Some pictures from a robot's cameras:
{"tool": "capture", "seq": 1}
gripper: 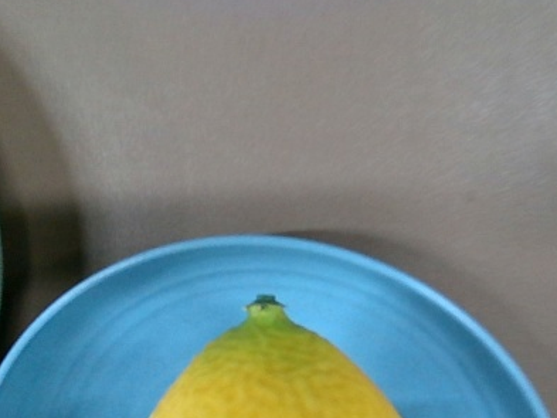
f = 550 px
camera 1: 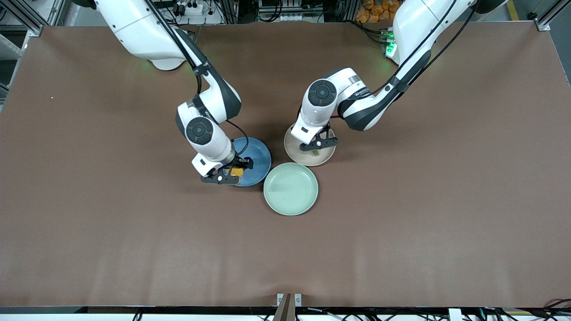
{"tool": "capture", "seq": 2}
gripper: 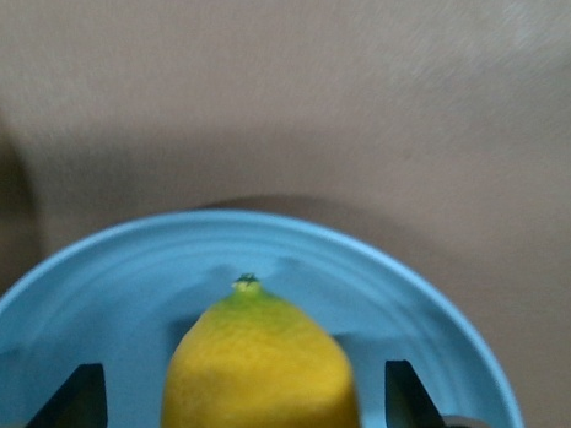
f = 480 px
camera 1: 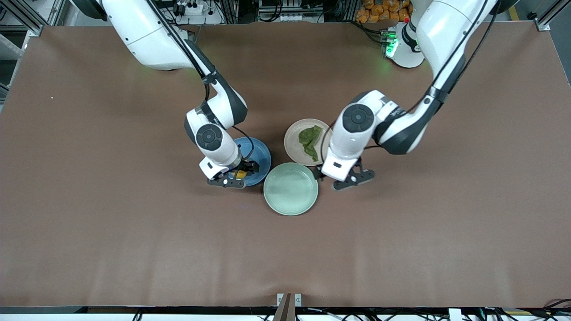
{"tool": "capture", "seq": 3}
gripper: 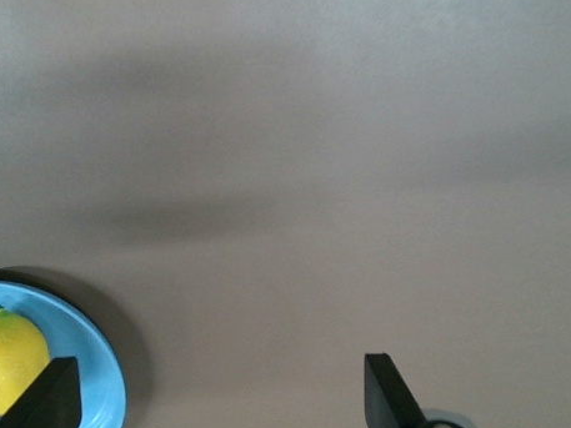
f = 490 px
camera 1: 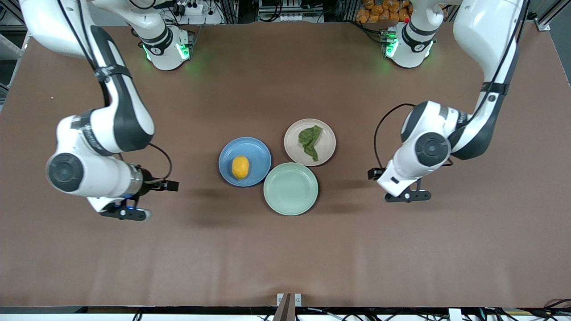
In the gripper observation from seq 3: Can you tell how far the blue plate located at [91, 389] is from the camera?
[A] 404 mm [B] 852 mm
[A] 404 mm

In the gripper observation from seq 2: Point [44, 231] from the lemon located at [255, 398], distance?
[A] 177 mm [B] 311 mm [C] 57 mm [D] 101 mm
[D] 101 mm

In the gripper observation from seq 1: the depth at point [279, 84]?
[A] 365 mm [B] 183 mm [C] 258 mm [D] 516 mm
[B] 183 mm

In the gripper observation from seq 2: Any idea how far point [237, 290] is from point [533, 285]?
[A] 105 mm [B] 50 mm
[A] 105 mm

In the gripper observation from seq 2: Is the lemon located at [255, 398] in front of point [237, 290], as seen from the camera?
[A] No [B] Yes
[B] Yes

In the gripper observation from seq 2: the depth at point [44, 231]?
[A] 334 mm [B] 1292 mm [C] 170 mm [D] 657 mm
[C] 170 mm

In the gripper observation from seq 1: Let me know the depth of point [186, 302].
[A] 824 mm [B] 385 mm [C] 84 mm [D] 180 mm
[D] 180 mm

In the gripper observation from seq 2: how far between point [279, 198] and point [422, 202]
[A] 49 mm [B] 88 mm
[A] 49 mm

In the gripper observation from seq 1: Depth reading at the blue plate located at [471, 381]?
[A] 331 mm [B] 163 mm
[B] 163 mm

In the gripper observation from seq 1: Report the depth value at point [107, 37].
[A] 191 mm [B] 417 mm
[A] 191 mm

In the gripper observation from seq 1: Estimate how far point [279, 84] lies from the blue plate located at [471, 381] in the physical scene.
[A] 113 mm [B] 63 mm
[A] 113 mm

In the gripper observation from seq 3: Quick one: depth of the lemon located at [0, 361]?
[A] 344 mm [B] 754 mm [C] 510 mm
[A] 344 mm

